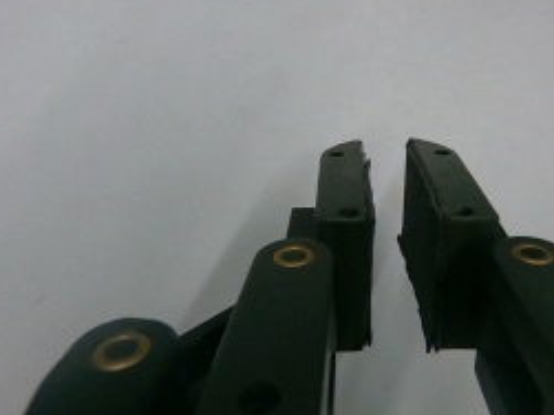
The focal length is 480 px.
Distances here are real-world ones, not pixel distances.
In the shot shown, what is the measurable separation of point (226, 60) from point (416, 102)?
2.24 inches

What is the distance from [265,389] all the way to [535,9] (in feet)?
0.537

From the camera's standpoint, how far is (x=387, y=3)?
15.2 centimetres

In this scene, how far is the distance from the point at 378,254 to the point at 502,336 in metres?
0.053

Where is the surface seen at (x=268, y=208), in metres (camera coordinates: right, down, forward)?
(-0.002, 0.000, 0.125)

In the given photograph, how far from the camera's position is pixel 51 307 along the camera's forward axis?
11.5 cm

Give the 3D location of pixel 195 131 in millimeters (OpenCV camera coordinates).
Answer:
(-21, -20, 133)

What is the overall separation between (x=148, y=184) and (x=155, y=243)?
16 mm

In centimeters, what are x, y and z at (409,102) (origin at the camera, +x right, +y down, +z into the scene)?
(4.0, -3.1, 13.9)

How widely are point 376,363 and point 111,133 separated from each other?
3.48 inches

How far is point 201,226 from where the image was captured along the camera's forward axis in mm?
123

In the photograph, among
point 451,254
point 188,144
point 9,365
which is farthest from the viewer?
point 188,144

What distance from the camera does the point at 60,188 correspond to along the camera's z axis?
0.126m

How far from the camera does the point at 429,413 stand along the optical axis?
10.7 cm

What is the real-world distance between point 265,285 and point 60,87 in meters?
0.098

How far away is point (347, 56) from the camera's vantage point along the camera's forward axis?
0.144m

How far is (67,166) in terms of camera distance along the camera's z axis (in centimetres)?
12.8

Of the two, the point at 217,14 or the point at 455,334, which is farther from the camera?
the point at 217,14

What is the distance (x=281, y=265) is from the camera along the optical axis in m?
0.071

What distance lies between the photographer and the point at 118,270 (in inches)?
4.67

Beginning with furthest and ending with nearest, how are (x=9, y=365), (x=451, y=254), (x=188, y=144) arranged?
(x=188, y=144)
(x=9, y=365)
(x=451, y=254)

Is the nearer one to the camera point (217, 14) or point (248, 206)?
point (248, 206)

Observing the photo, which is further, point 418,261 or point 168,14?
point 168,14
